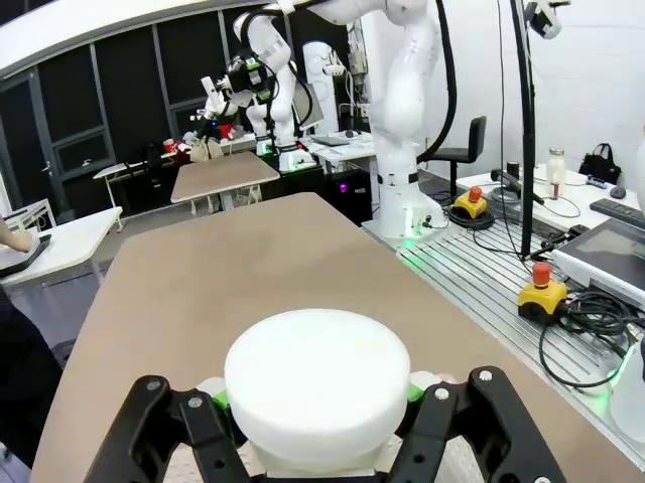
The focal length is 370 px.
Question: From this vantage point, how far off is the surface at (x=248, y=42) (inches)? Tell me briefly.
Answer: From the viewpoint of this photo, the surface at (x=248, y=42) is 32.3 in away.

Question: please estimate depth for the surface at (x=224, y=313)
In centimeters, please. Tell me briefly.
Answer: The z-distance from the camera to the surface at (x=224, y=313) is 55.5 cm.

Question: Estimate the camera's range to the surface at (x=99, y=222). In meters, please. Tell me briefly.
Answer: The surface at (x=99, y=222) has a depth from the camera of 1.275 m.

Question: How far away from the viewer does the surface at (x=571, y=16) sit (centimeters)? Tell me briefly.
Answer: Seen from the camera, the surface at (x=571, y=16) lies at a depth of 177.1 cm.

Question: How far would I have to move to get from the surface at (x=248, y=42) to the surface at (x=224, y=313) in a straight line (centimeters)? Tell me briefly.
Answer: As the crow flies, the surface at (x=248, y=42) to the surface at (x=224, y=313) is 68.3 cm.

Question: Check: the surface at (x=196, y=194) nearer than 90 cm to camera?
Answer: Nope.

